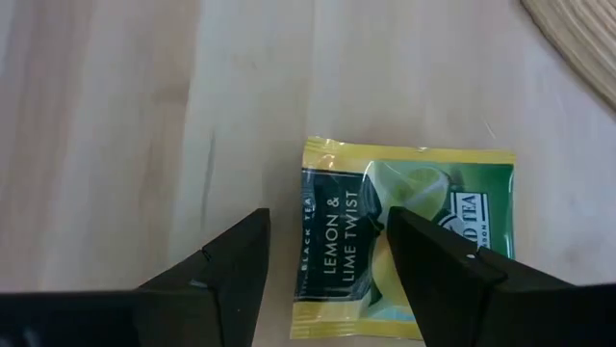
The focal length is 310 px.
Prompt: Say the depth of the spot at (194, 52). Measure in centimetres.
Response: around 11.6 cm

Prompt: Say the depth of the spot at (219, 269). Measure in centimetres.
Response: around 6.5 cm

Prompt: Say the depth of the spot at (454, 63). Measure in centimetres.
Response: around 11.2 cm

